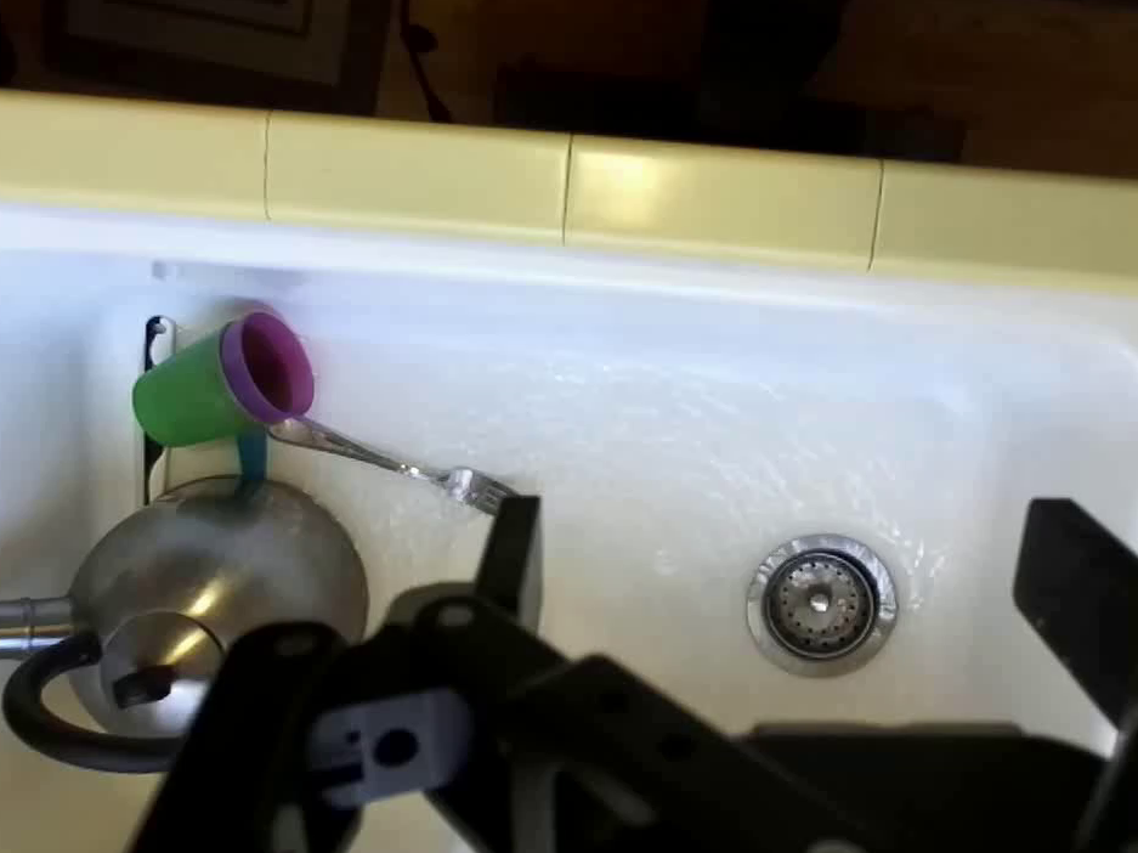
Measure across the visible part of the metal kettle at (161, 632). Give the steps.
Physical span ≈ 23.5 cm
Edges: (4, 710), (350, 540)
Span in the image = √((350 − 4)² + (710 − 540)²) = 386 px
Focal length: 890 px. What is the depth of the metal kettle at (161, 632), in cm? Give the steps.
Distance = focal length × physical span / span in the image = 890 × 23.5 / 386 = 54.2 cm
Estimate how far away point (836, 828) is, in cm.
7.2
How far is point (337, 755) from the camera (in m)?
0.11
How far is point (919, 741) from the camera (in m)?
0.10
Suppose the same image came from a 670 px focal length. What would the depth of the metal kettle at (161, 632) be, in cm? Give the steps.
Distance = focal length × physical span / span in the image = 670 × 23.5 / 386 = 40.8 cm
